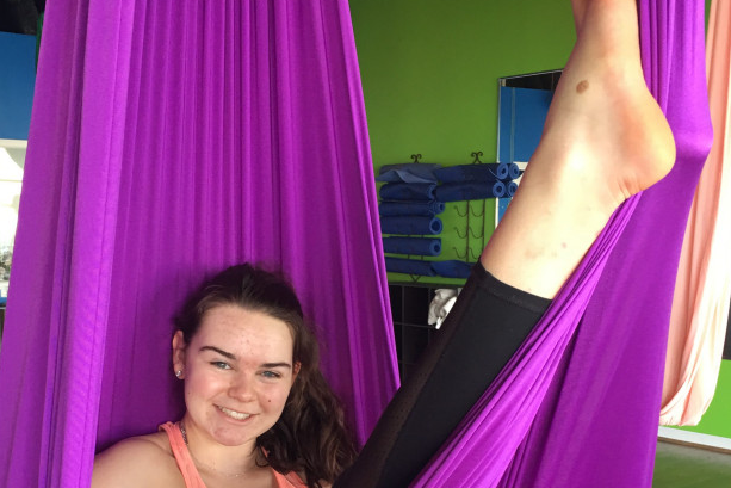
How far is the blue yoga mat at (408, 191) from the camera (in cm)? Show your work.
Opposite edges: (378, 192), (435, 192)
True span ≈ 32.4 cm
Span in the image = 435 - 378 = 57 px
Focal length ≈ 940 px
Depth = focal length · true span / span in the image = 940 · 32.4 / 57 = 534.3 cm
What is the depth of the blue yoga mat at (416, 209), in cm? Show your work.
Opposite edges: (378, 209), (444, 209)
True span ≈ 37.0 cm
Span in the image = 444 - 378 = 66 px
Depth = focal length · true span / span in the image = 940 · 37.0 / 66 = 527.0 cm
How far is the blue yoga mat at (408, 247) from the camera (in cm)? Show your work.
Opposite edges: (382, 245), (441, 247)
True span ≈ 33.9 cm
Span in the image = √((441 - 382)² + (247 - 245)²) = 59 px
Depth = focal length · true span / span in the image = 940 · 33.9 / 59 = 540.1 cm
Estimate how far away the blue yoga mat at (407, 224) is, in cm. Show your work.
Opposite edges: (380, 224), (442, 226)
True span ≈ 34.9 cm
Span in the image = √((442 - 380)² + (226 - 224)²) = 62 px
Depth = focal length · true span / span in the image = 940 · 34.9 / 62 = 529.1 cm
